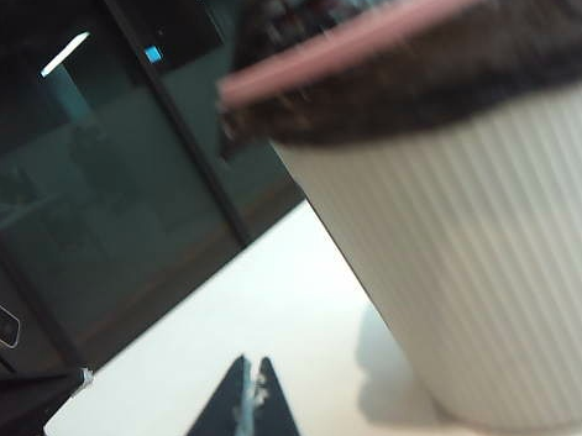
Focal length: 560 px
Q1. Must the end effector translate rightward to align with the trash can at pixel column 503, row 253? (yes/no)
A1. Yes.

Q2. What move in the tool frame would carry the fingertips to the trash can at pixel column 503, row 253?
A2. 11.0cm to the right, then 12.0cm down, then 15.8cm forward.

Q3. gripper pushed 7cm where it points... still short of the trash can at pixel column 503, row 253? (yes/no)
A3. Yes.

